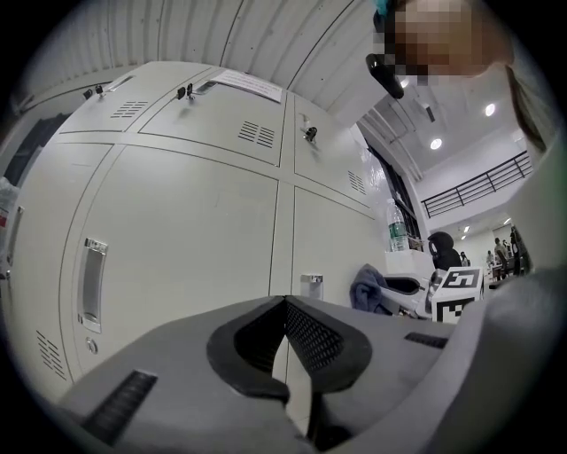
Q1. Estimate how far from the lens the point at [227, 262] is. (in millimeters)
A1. Depth: 148 mm.

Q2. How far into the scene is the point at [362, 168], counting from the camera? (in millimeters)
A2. About 410 mm from the camera.

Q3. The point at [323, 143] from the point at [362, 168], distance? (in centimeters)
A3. Close to 18 cm.

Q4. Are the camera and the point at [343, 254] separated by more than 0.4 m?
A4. No.

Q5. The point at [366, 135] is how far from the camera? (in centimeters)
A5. It's about 293 cm away.

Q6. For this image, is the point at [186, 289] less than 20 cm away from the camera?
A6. Yes.

